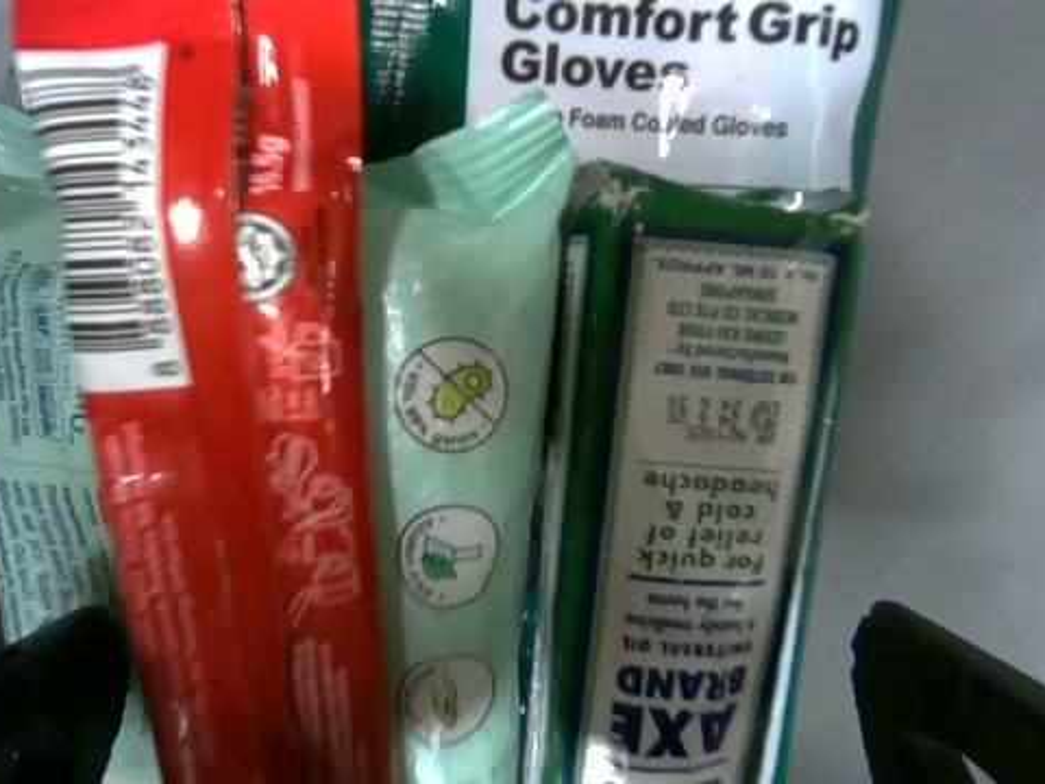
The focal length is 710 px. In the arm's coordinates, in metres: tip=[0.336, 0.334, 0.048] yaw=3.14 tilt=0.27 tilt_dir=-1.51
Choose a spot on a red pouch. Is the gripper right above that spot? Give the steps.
Red pouch: pixel (127, 62)
Spot straight below the gripper: (487, 643)
Gap right in the image ≈ -0.034 m
Gap up in the image ≈ 0.069 m
Image right, in the arm's axes = (cos(yaw), sin(yaw)) = (cos(3.14), sin(3.14)) = (-1.000, 0.002)
Image up, in the arm's axes = (-sin(yaw), cos(yaw)) = (-0.002, -1.000)
Move = gap right * image right + gap up * image up = -0.034 * (-1.000, 0.002) + 0.069 * (-0.002, -1.000) = (0.034, -0.069) m
Target = tip + move = (0.336, 0.334) + (0.034, -0.069) = (0.370, 0.265) m
Distance to move = sqrt(0.034^2 + (-0.069)^2) = 0.077 m
Lined up (within 0.02 m)? 0.077 >= 0.02, so no
